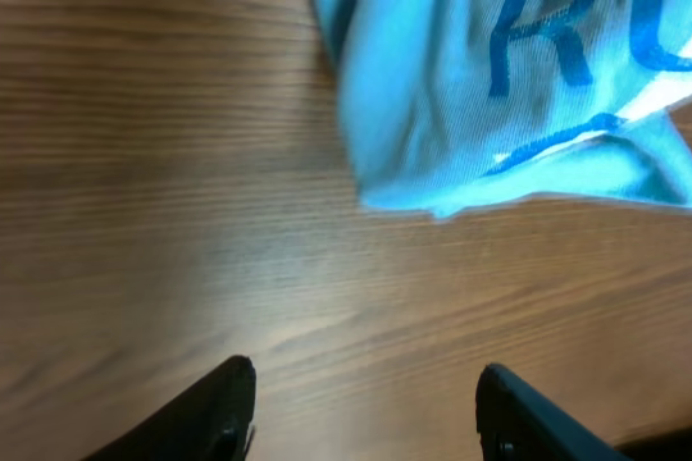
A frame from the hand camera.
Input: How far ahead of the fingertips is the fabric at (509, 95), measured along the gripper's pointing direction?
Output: ~4.4 cm
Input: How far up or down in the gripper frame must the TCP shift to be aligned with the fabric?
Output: up 5.6 cm
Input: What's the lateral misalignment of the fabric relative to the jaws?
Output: right 3.8 cm
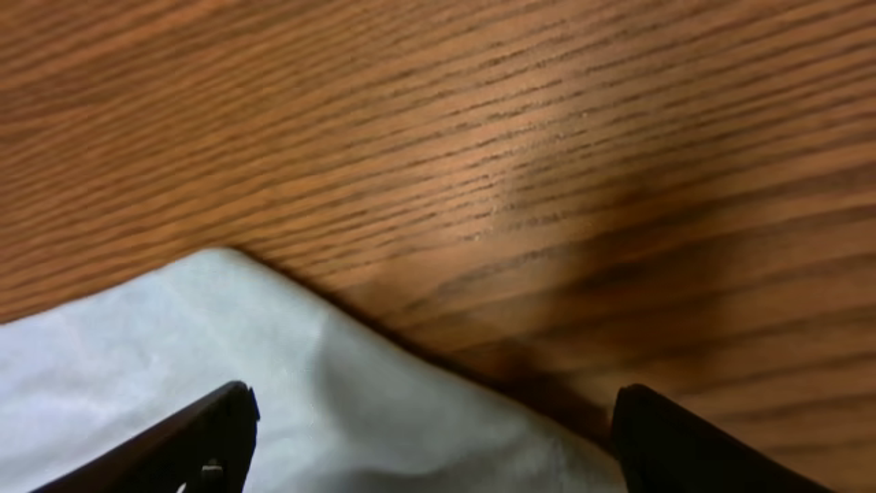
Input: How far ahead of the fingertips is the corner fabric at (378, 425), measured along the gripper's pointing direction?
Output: ~2.6 cm
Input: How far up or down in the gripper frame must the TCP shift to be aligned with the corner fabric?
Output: down 3.2 cm
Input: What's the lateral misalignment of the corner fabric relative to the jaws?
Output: left 1.7 cm
